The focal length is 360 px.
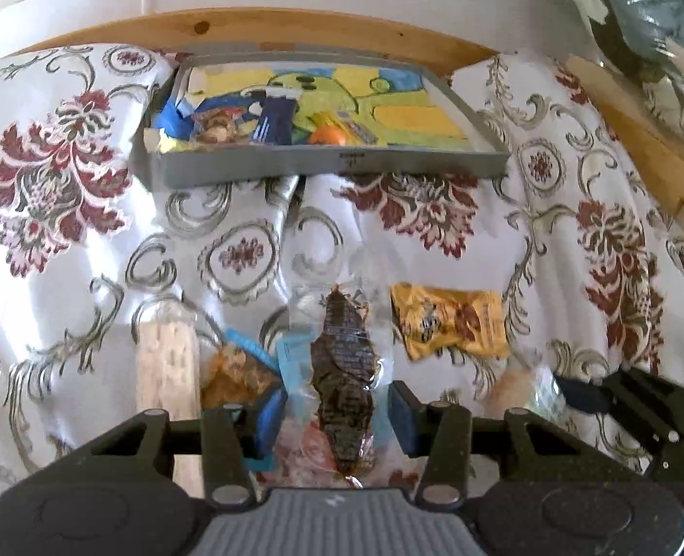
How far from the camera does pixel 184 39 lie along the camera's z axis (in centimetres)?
37.6

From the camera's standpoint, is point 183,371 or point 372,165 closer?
point 183,371

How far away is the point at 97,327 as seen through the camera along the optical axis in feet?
0.67

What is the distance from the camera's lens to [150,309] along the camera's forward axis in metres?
0.22

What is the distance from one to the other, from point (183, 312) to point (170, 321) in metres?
0.01

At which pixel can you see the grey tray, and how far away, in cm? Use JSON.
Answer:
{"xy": [333, 160], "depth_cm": 30.8}

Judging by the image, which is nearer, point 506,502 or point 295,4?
point 506,502

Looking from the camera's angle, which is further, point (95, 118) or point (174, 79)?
point (174, 79)

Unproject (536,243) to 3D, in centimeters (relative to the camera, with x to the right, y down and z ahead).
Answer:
(20.9, -4.0, 34.5)

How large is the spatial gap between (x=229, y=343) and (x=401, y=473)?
14.3 centimetres

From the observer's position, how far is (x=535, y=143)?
0.38 metres

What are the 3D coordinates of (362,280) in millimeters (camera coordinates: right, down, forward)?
(16, 2, 278)

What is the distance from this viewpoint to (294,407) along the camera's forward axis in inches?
8.60

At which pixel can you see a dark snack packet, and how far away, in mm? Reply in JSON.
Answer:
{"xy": [343, 379], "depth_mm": 140}

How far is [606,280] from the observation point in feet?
0.94

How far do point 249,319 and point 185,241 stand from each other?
0.10m

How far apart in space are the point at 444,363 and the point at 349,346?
14.2 cm

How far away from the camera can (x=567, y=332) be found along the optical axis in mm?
276

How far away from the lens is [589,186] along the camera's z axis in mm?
317
